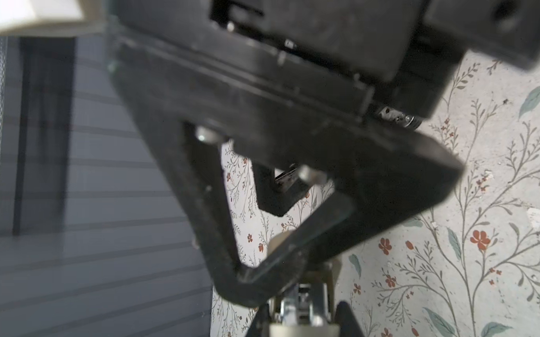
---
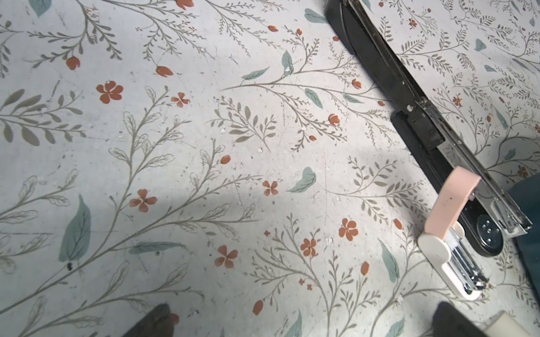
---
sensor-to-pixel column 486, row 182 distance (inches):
8.3
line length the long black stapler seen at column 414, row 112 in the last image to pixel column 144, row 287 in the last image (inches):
9.7
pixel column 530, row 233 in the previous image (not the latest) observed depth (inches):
7.3
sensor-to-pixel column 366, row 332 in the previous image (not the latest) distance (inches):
12.0
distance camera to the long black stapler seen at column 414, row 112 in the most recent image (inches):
9.2
